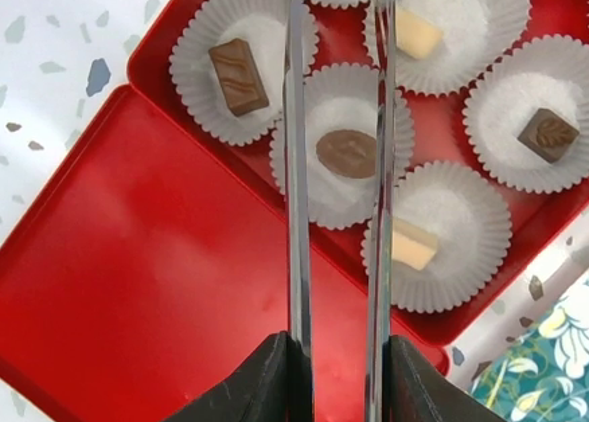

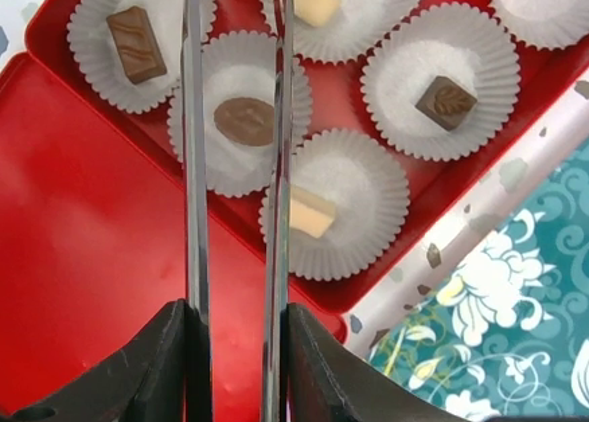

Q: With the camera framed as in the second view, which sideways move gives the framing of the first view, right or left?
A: left
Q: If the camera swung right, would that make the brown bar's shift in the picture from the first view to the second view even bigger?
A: yes
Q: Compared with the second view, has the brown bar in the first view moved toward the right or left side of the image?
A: right
